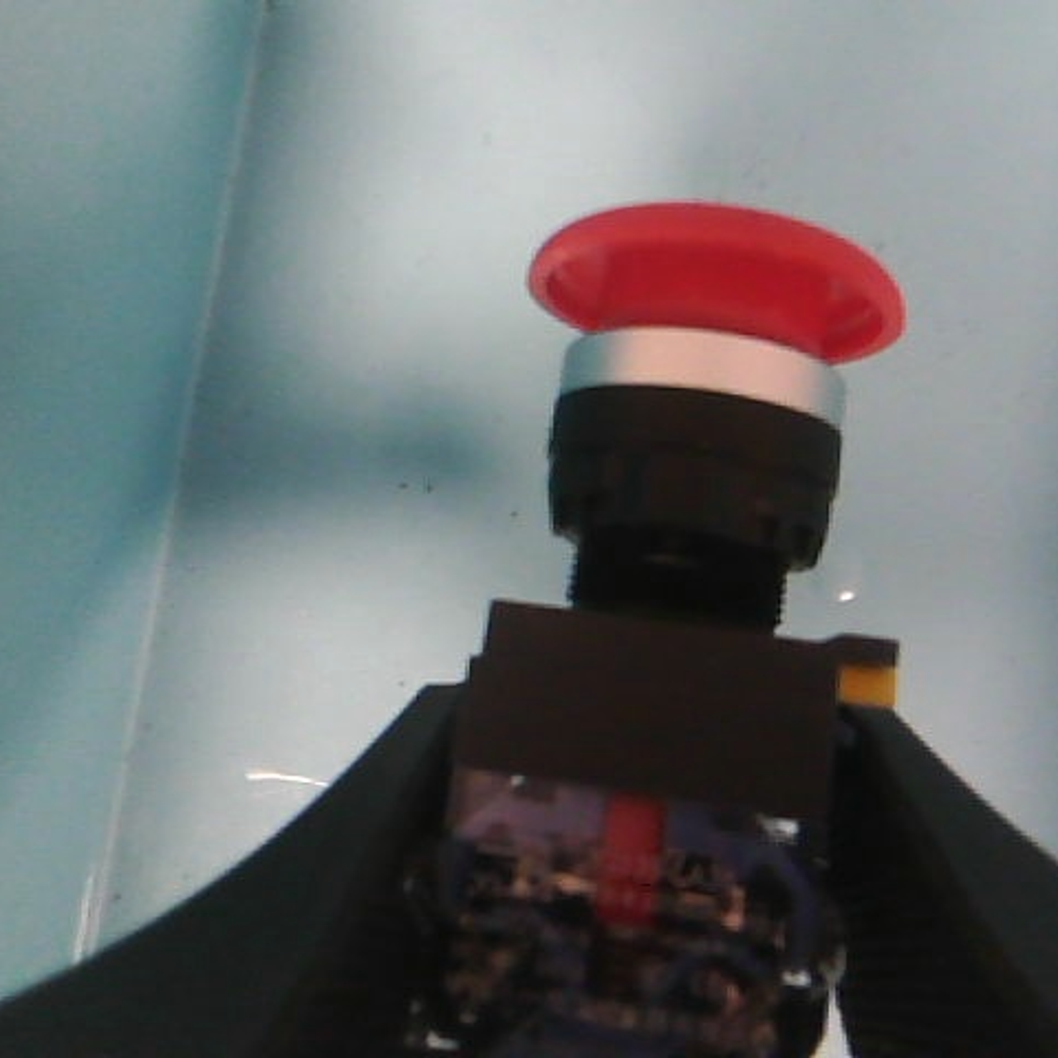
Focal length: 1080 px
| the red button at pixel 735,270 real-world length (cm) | 4 |
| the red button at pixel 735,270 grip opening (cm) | 1 |
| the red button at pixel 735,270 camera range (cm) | 10 |
